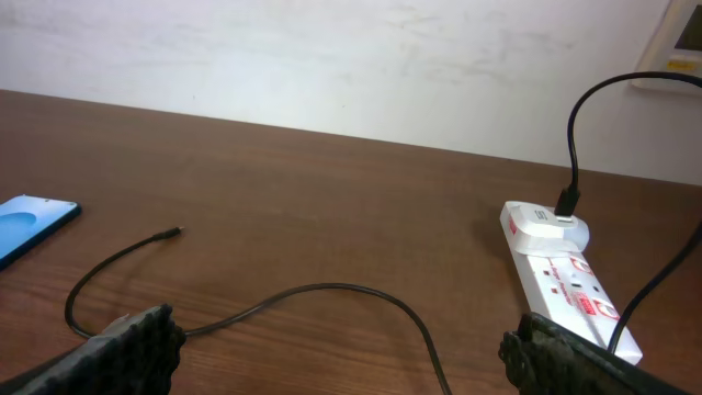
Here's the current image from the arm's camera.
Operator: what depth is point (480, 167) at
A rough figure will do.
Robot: 22 inches
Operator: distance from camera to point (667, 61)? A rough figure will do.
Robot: 19 inches
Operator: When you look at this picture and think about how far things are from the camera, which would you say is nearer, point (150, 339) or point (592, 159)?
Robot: point (150, 339)
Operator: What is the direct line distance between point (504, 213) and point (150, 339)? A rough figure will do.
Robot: 16 inches
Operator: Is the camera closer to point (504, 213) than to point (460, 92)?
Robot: yes
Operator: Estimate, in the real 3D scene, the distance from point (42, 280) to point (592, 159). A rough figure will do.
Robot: 29 inches
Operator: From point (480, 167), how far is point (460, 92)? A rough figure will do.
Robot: 5 inches
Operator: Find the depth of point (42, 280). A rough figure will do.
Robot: 12 inches
